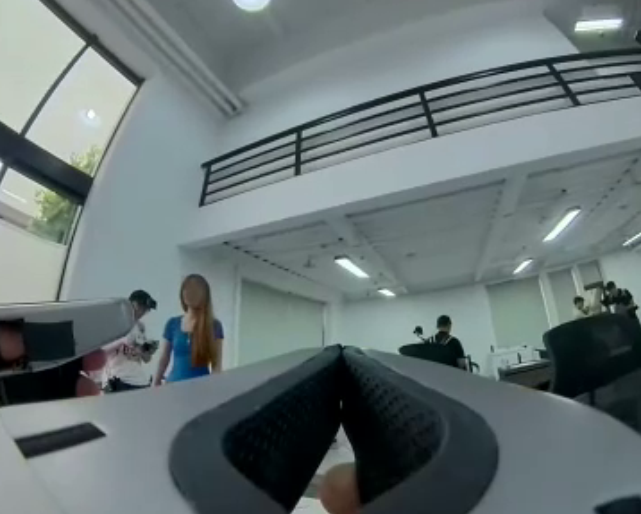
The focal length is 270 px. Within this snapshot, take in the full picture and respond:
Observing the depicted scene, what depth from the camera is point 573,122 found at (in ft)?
4.870

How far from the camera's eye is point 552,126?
157.4cm

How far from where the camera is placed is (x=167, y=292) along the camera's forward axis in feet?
9.539

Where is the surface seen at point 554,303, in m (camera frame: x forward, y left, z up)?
(4.647, -4.999, -1.178)

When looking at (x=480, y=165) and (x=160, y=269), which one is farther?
(x=160, y=269)

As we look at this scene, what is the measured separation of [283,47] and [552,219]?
4.851 metres

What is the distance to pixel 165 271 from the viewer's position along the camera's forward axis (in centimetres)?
292.6

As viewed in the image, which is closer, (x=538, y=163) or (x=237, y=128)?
(x=538, y=163)

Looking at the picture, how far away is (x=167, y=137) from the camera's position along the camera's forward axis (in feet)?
10.030

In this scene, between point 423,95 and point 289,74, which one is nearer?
point 423,95

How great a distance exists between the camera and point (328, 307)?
6.516m

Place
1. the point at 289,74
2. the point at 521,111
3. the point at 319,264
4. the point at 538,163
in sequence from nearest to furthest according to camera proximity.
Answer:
the point at 538,163 → the point at 521,111 → the point at 289,74 → the point at 319,264

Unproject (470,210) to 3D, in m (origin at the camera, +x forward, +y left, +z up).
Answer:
(2.766, -1.708, 0.504)

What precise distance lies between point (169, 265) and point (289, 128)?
88.32 inches

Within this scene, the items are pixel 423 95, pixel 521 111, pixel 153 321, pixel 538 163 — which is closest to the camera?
pixel 538 163

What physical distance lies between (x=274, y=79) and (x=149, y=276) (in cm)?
314.1

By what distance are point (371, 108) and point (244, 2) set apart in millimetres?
2076

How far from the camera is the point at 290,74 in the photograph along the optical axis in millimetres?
3369

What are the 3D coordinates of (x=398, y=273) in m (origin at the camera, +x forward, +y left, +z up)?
(4.925, -1.450, -0.321)

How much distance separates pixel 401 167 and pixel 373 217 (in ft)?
2.955

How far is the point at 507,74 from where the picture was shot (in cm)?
200.2

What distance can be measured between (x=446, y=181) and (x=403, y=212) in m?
0.870

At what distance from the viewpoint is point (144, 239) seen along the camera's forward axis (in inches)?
106.88
